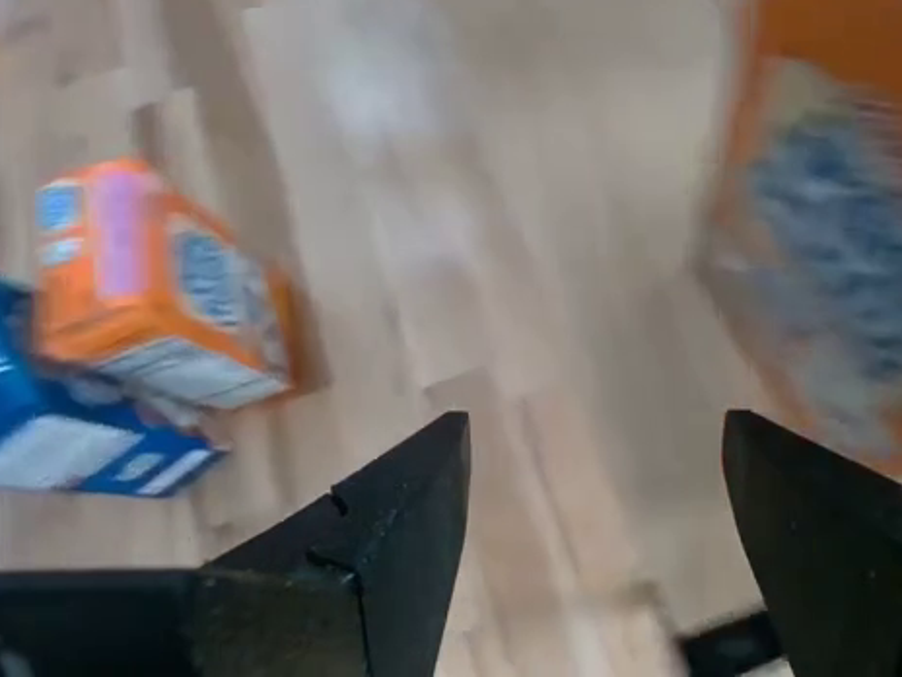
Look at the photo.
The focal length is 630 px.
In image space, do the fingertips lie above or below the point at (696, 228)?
below

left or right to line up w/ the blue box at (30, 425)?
left

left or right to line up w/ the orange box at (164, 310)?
left

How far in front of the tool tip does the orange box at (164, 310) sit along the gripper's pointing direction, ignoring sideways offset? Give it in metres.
0.127

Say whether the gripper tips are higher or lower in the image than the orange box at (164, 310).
lower

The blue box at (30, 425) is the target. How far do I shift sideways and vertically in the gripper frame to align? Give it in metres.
left: 0.192; down: 0.053

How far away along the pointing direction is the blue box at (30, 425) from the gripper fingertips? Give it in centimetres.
9.7

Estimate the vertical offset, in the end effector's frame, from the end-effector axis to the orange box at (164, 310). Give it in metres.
down: 0.021

